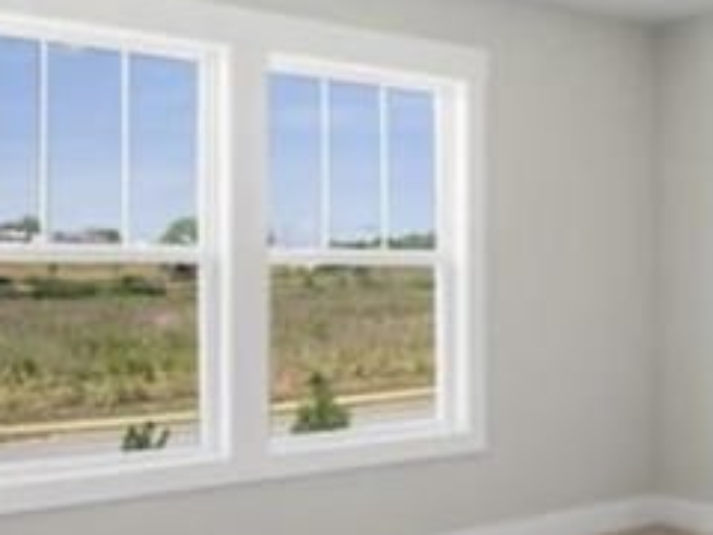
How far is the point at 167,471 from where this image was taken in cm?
397

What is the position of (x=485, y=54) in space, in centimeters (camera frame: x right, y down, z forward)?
(57, -93, 474)

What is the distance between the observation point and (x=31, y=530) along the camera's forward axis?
3.72 meters

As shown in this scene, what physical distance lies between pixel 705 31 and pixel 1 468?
3.54 metres

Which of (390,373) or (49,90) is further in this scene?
(390,373)

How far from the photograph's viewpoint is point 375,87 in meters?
4.64

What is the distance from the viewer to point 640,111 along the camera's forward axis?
17.2 ft

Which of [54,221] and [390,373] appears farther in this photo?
[390,373]

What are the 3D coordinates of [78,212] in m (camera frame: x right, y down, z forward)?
(-0.95, -0.19, 3.94)

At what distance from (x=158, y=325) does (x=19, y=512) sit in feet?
2.63

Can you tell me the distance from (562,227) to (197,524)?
6.96ft

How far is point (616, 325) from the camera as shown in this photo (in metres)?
5.17

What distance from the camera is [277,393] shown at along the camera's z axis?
14.2 feet

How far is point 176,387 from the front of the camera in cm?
415

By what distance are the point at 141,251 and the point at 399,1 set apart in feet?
4.88

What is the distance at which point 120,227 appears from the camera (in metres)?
4.01

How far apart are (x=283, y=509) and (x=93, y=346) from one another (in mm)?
936

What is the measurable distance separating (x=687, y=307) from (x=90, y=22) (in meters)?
2.97

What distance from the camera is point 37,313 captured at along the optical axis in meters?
3.89

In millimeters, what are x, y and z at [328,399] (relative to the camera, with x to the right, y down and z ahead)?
(-102, 539, 4498)
